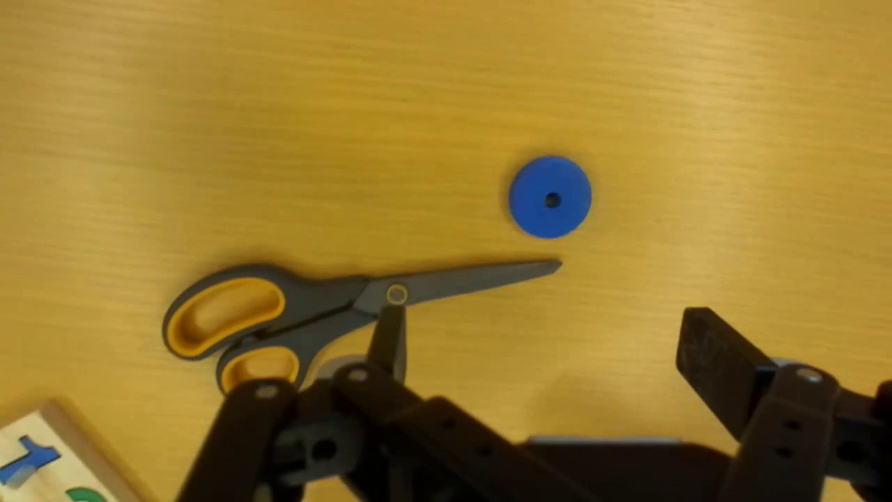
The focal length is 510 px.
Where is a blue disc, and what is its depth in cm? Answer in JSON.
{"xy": [549, 197], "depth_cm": 24.0}
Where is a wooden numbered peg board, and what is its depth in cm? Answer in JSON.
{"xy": [57, 469], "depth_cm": 27.1}
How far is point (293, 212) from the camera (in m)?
0.244
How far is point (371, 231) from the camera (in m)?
0.248
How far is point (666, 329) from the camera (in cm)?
26.8
